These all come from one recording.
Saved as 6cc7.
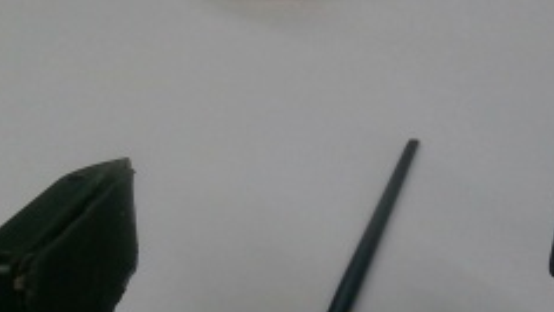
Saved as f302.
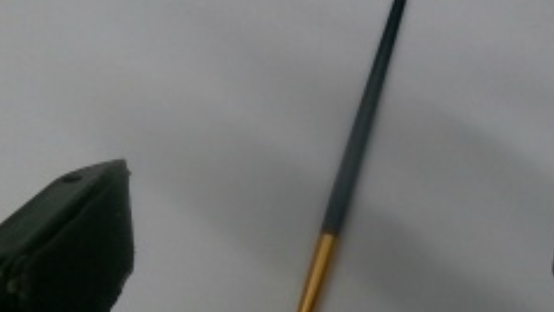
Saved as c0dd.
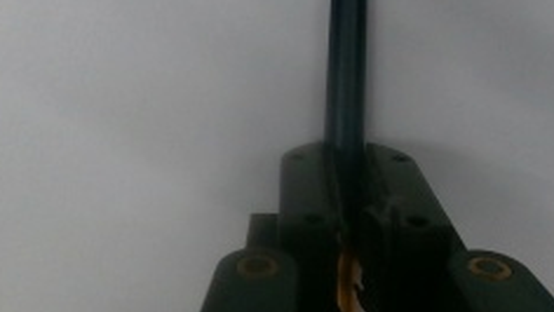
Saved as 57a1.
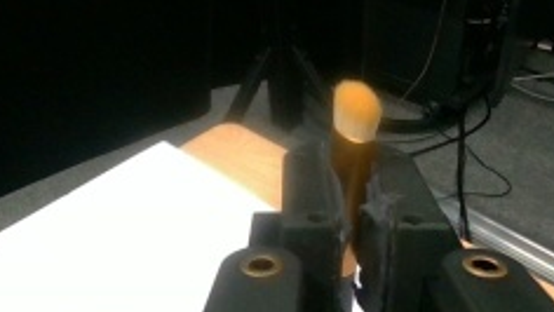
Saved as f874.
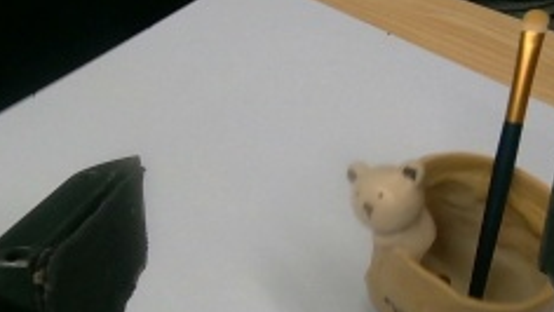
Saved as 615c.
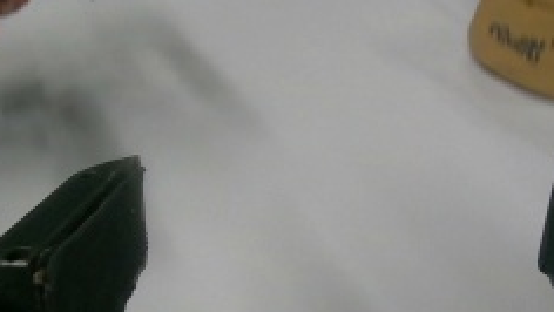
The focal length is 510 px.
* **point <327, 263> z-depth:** 23.4 cm.
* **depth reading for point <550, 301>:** 20.0 cm.
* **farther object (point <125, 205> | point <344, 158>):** Point <344, 158>.
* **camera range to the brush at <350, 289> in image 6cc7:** 19.7 cm.
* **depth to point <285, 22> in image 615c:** 38.0 cm.
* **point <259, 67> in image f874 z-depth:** 42.4 cm.
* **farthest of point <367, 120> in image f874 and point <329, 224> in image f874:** Point <367, 120> in image f874.
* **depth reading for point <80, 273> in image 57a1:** 45.3 cm.
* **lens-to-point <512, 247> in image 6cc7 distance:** 20.9 cm.
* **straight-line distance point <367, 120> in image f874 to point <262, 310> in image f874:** 15.2 cm.
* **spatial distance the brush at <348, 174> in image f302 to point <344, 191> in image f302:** 0.7 cm.
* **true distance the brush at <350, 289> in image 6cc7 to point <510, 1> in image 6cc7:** 24.7 cm.
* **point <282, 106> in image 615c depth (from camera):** 31.5 cm.
